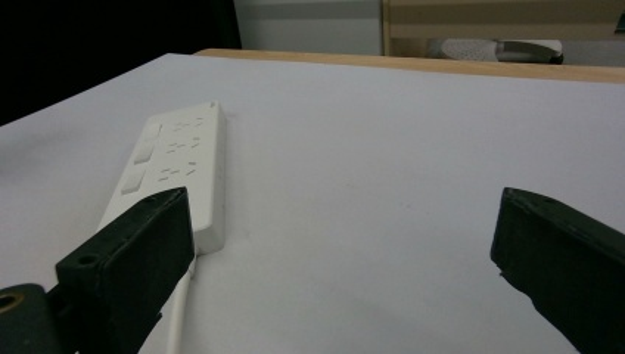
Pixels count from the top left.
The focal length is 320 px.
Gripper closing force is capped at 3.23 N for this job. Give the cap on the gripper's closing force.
3.23 N
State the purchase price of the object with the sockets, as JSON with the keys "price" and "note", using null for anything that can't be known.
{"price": null, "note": "The photo doesn't show what it cost, so I can't tell."}
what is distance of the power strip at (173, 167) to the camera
278 mm.
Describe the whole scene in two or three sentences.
A white power strip with several sockets and switches lies on the left side of a pale, mostly empty tabletop, with its cable running toward the camera. Two dark gripper fingers come in from the left and right edges. Behind the table's wood-coloured edge there is a dark area on the left and some blurry furniture or clutter.
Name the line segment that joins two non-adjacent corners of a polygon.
It is called a diagonal.
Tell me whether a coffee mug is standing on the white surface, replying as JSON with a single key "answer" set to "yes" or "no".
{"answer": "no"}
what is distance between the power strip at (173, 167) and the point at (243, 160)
65 mm.
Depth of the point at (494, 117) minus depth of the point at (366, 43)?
-1235 mm.
